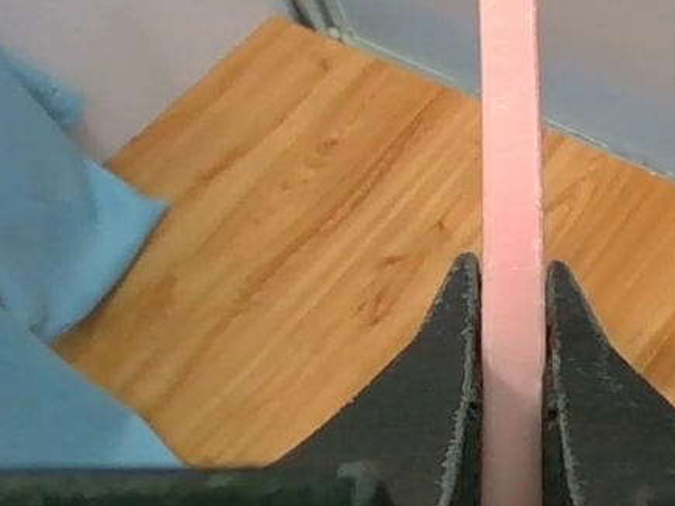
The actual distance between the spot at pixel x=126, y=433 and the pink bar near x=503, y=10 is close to 0.548 meters.
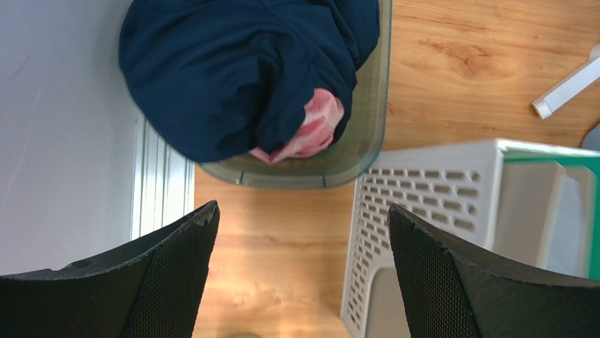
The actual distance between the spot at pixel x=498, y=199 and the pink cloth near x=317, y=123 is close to 0.207 meters.
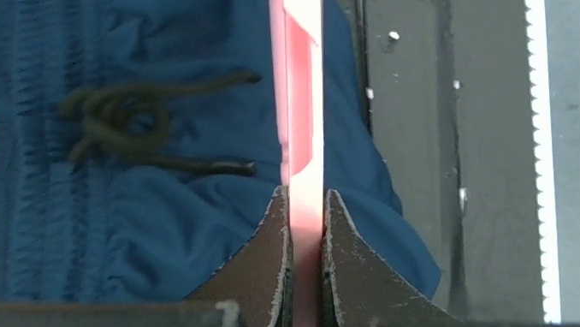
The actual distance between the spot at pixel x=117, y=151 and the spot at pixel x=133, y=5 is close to 0.077 meters.
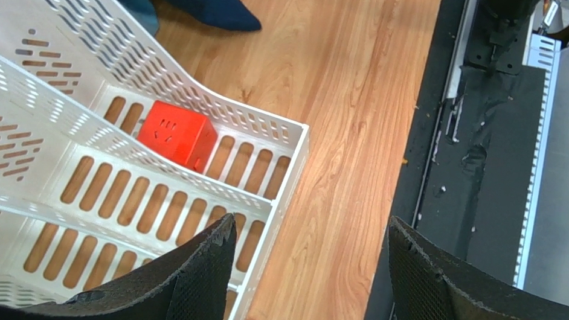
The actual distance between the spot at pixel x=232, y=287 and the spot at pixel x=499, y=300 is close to 0.296 meters.
